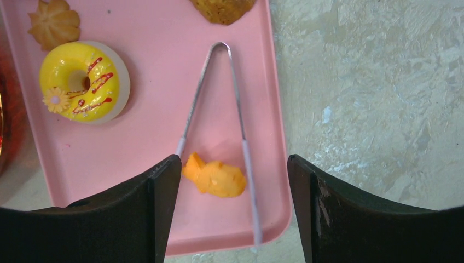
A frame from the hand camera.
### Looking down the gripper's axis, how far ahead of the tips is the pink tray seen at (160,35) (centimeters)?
around 11.7 cm

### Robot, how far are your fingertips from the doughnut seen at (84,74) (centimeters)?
around 14.7 cm

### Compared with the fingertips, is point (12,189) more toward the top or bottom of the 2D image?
bottom

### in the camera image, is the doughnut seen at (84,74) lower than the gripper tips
no

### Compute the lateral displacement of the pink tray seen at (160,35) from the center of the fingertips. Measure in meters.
left: 0.066 m

